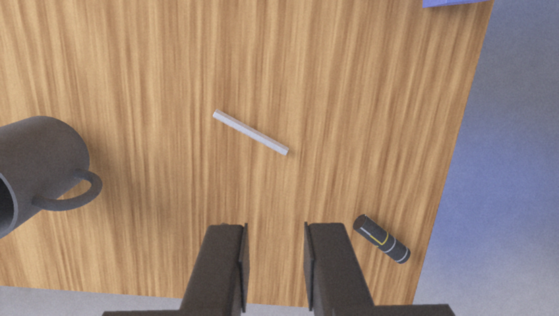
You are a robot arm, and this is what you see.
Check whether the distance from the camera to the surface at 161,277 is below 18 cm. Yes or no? no
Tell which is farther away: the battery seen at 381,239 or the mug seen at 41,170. the battery
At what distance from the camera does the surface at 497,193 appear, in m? 1.391 m
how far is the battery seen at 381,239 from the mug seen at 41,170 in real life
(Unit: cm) 33.5 cm
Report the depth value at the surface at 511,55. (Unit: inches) 47.4 in
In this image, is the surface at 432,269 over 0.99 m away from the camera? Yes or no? yes
